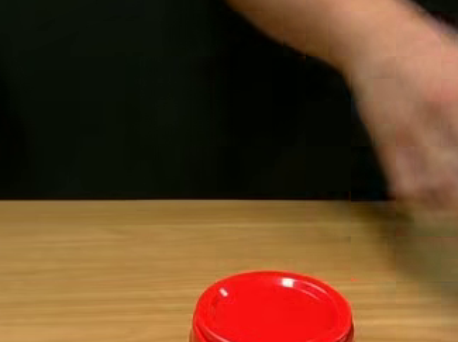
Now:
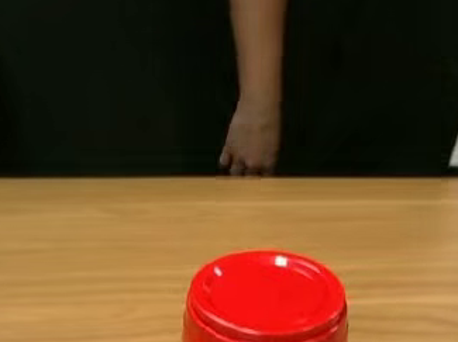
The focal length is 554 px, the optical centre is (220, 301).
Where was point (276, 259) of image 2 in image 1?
[283, 280]
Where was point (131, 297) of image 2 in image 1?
[137, 318]
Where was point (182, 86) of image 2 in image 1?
[188, 110]
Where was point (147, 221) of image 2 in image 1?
[153, 243]
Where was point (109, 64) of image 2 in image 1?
[116, 88]
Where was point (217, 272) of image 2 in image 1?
[223, 293]
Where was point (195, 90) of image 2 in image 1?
[201, 114]
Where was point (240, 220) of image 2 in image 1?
[245, 242]
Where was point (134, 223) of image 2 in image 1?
[140, 244]
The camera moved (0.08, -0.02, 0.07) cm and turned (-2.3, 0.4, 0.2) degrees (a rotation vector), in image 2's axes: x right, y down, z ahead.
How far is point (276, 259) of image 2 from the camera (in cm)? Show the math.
Same point in image 1: (283, 280)
Lens distortion: small
With the camera's turn undone = (283, 280) rotated by (2.3, -0.4, -0.2) degrees = (279, 257)
Shift in x = 279 - 276 = 3 px, too small to triangulate
Depth ≈ 23.5 cm
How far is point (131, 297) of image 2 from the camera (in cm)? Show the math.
Same point in image 1: (137, 318)
Lens distortion: small
With the camera's turn undone = (137, 318) rotated by (2.3, -0.4, -0.2) degrees = (133, 296)
Shift in x = 133 - 131 = 2 px, too small to triangulate
Depth ≈ 41.3 cm
